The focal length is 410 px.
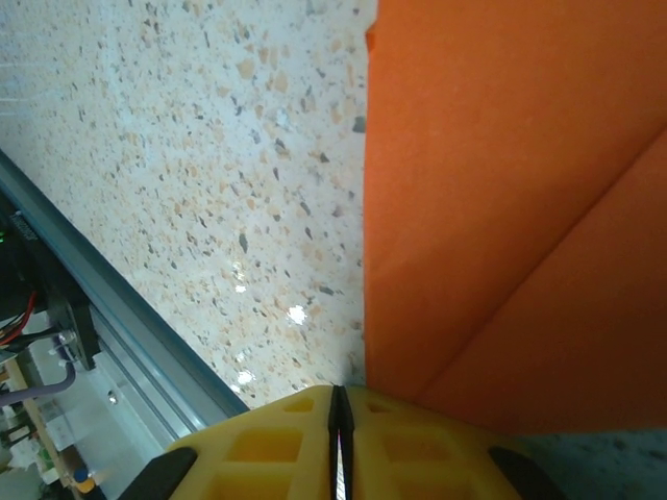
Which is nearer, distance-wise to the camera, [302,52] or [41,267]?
[302,52]

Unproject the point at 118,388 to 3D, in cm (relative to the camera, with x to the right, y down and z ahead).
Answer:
(-14.1, 8.7, 26.4)

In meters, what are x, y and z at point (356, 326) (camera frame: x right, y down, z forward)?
(0.004, 0.015, 0.083)

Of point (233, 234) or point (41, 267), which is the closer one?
point (233, 234)

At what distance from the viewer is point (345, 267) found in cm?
8.0

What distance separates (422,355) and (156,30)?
3.79 inches

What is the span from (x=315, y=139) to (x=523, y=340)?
0.048 m

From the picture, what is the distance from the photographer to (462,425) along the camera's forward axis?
6.9cm

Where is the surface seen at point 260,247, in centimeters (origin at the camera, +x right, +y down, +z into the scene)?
(-1.8, -0.2, 9.8)

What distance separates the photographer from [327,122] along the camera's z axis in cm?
7.1

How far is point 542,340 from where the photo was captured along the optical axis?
0.059m

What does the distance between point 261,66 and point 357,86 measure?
2.4cm

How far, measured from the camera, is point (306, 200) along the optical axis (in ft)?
0.267

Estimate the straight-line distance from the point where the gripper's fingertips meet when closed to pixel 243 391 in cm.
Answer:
5.3

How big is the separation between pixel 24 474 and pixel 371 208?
111.39 inches

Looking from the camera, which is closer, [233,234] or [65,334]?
[233,234]

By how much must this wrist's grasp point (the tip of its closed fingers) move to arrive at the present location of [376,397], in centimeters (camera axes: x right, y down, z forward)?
(0.7, -0.6, -1.2)

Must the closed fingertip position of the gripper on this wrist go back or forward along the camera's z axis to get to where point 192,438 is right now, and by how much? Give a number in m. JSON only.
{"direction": "back", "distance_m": 0.027}

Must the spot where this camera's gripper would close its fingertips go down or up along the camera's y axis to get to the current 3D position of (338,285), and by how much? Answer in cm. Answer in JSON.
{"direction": "up", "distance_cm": 2.8}

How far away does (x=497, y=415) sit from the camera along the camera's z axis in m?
0.068

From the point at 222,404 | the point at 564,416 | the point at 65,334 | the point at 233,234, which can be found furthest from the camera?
the point at 65,334

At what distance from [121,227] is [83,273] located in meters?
0.108

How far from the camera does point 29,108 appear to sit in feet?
0.650

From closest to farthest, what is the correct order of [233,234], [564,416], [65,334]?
[564,416] → [233,234] → [65,334]

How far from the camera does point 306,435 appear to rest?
0.067 metres

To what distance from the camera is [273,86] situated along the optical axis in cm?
7.7
